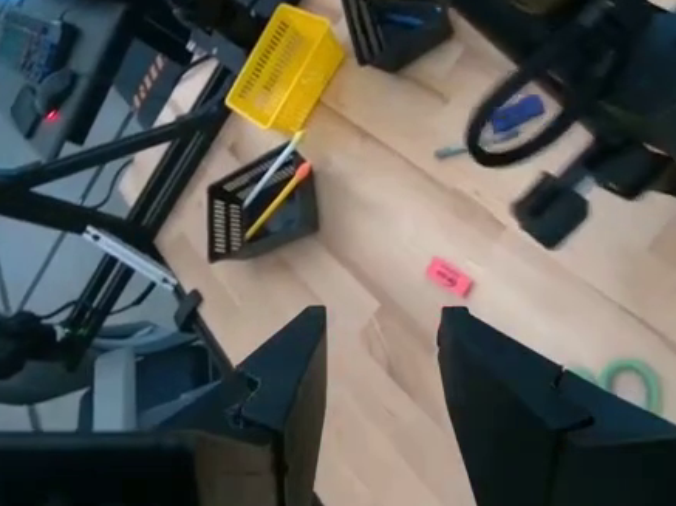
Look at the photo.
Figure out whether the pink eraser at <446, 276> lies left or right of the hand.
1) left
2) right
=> 2) right
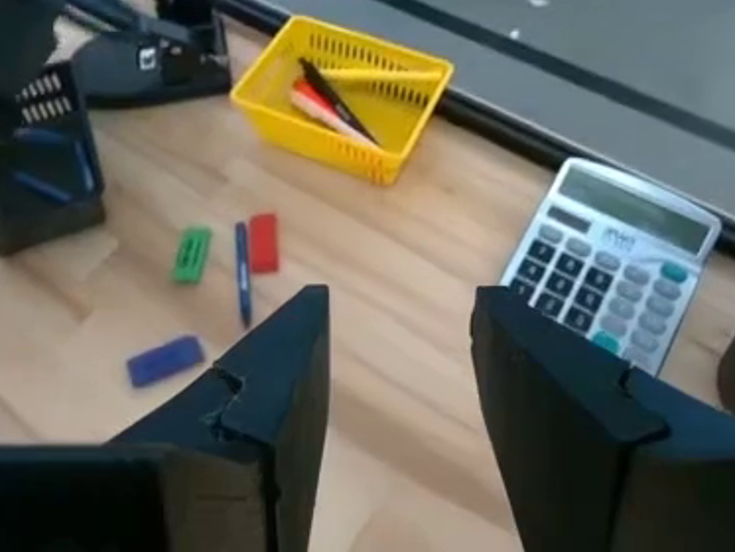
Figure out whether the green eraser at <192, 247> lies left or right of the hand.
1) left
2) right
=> 1) left
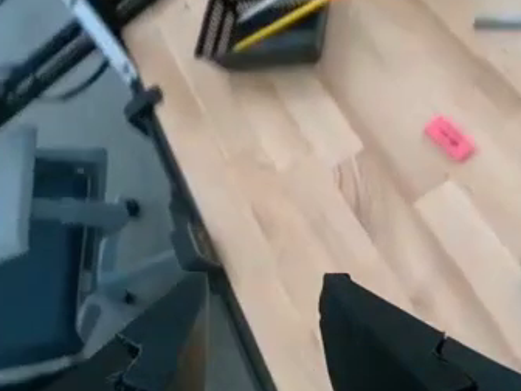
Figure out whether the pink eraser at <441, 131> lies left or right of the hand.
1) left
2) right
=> 2) right
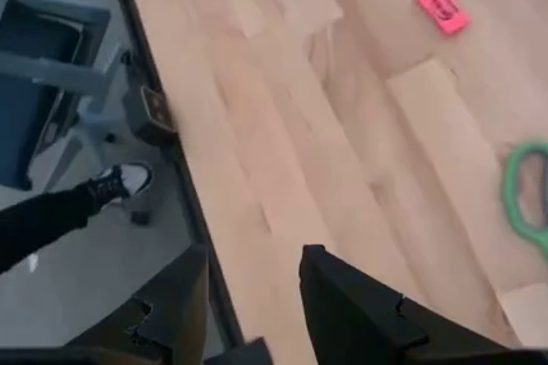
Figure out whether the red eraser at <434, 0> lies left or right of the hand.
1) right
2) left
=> 1) right
